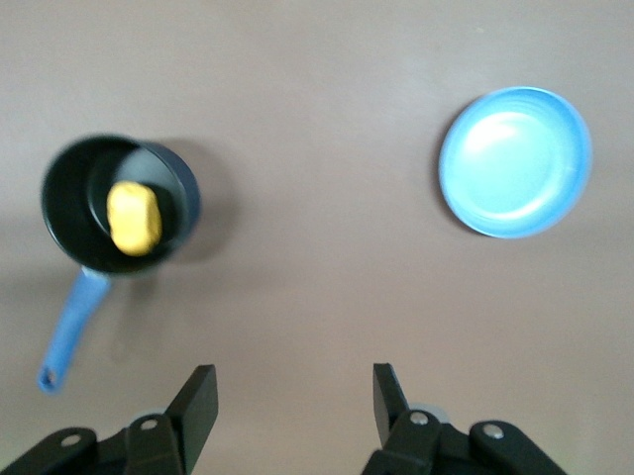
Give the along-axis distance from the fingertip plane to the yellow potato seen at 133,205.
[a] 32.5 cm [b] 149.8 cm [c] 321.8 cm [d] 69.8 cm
a
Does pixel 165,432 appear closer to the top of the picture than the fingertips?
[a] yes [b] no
b
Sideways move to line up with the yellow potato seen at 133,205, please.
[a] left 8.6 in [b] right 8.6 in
a
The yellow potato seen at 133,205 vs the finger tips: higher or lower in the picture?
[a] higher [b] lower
a
